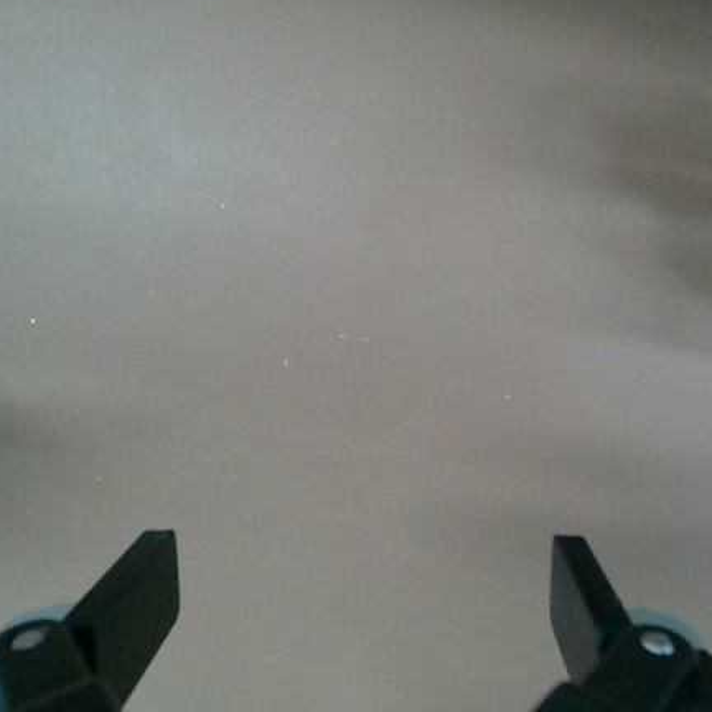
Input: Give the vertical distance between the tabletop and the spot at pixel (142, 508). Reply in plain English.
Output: Its height is 0.000 m.
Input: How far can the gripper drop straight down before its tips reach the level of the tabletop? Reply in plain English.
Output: I'd estimate 0.389 m.
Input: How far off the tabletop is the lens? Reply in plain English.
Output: It's 0.548 m up.
